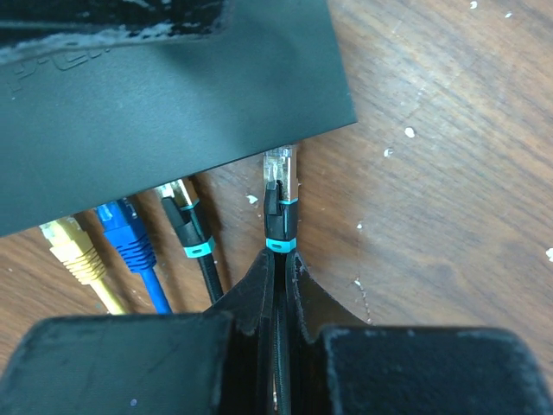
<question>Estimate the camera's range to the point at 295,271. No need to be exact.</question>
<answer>approximately 11 cm</answer>
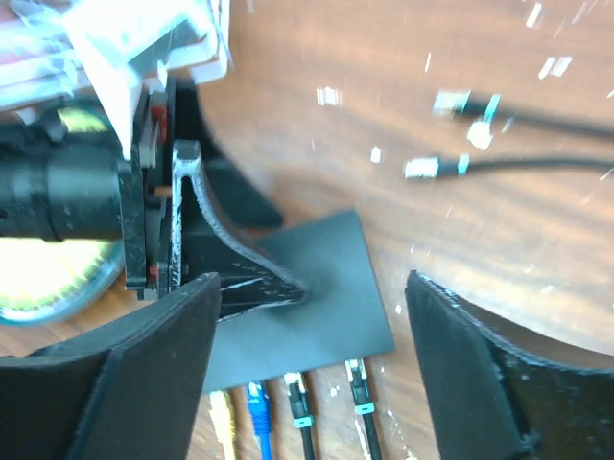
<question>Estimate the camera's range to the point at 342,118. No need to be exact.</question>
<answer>approximately 31 cm</answer>
